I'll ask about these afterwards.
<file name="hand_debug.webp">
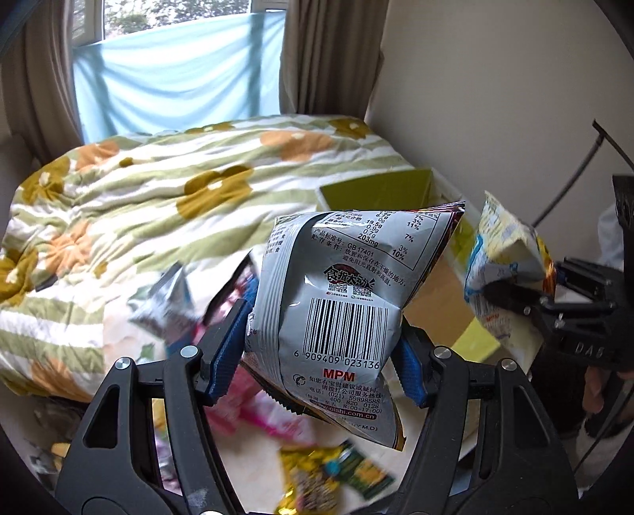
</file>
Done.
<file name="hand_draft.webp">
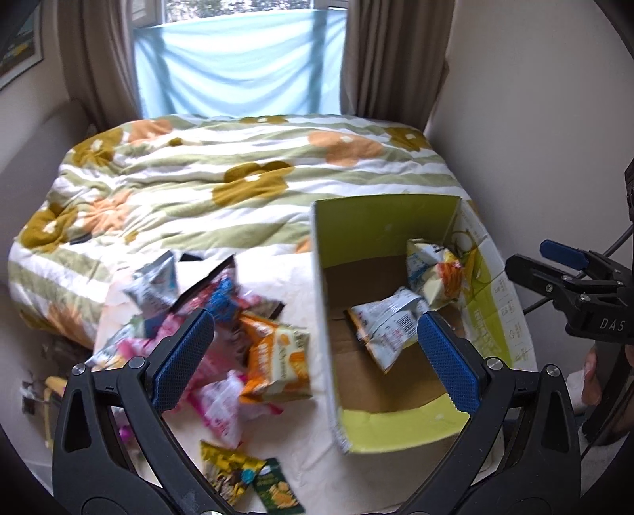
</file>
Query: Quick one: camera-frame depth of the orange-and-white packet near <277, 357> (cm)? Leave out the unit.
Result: 25.2
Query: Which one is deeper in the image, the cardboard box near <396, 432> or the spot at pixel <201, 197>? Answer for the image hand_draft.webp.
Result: spot at pixel <201, 197>
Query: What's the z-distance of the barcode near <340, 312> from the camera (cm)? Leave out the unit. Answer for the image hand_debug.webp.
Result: 8.4
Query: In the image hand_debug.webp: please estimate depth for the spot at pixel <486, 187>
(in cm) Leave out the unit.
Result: 78.4
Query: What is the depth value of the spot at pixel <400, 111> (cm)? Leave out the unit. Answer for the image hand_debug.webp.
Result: 111.6
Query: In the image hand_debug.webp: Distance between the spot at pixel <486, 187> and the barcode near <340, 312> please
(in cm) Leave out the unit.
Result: 99.7
